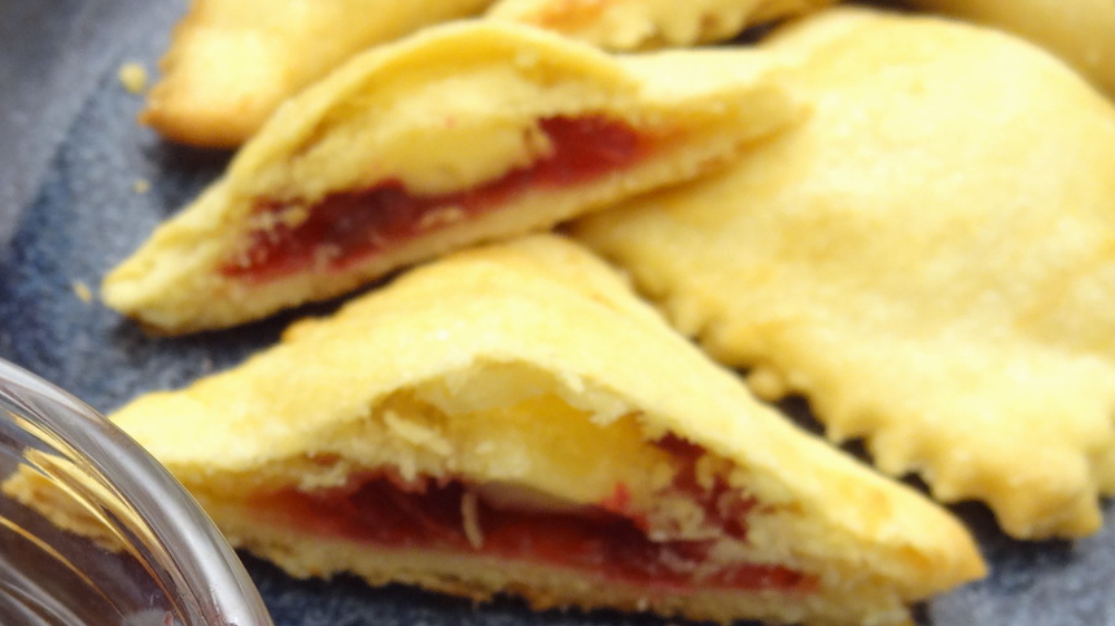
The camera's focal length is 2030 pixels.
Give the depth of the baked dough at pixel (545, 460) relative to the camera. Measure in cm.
21 cm

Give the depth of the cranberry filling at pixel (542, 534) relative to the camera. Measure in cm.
21 cm

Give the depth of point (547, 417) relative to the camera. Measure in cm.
21 cm

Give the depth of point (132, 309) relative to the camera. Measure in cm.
22 cm

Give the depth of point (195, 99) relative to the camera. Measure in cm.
23 cm

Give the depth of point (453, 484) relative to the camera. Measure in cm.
22 cm

